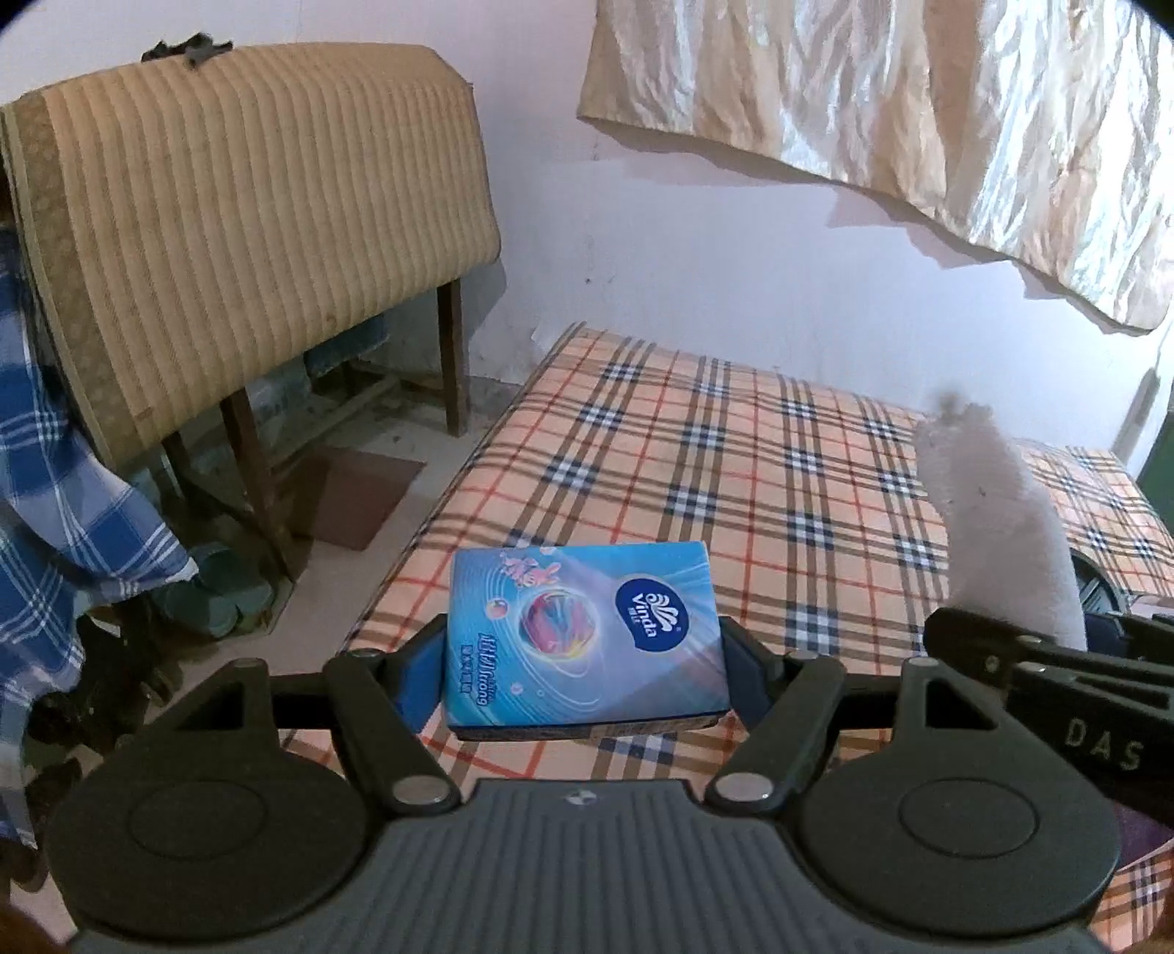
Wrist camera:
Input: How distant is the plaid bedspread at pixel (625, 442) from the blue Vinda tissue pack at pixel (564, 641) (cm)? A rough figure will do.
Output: around 38 cm
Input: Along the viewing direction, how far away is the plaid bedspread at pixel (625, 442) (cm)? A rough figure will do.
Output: around 49 cm
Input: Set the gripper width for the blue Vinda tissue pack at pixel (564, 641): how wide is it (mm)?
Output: around 64 mm
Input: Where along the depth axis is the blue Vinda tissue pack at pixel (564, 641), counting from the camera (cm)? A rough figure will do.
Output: around 12 cm
